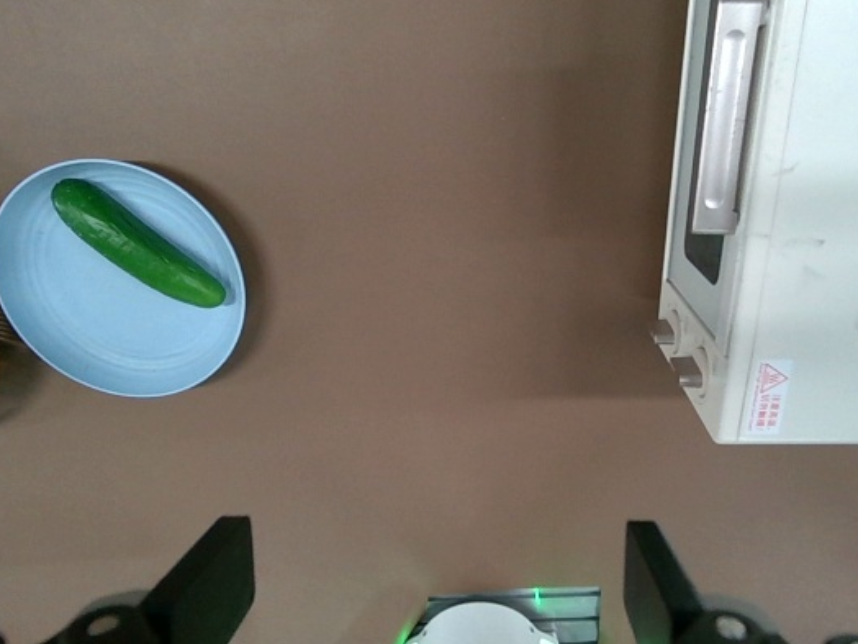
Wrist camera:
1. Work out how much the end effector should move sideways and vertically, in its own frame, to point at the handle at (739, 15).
Right 14.5 centimetres, then up 18.6 centimetres
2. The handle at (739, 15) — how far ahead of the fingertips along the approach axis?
Around 21.5 centimetres
